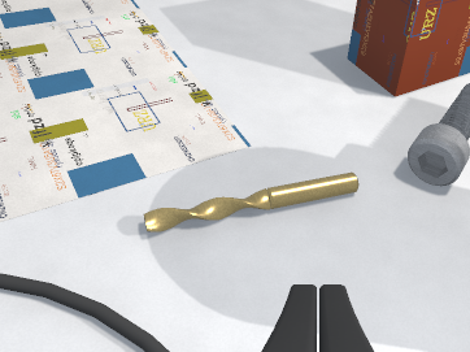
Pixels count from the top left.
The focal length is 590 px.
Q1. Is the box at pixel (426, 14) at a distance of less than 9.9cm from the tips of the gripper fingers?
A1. no

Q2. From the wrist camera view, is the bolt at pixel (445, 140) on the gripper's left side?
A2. no

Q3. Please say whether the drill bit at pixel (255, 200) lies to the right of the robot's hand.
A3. no

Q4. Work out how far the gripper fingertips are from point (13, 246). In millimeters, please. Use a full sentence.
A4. Measured from the fingertips, point (13, 246) is 125mm away.

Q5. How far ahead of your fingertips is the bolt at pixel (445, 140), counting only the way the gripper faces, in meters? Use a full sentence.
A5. Measured along the approach axis, the fingertips are short of the bolt at pixel (445, 140) by 0.104m.

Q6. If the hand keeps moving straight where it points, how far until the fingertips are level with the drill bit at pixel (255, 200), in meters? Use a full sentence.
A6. Ignoring sideways offset, the drill bit at pixel (255, 200) is ahead of the fingertips along the gripper's pointing direction by 0.085m.

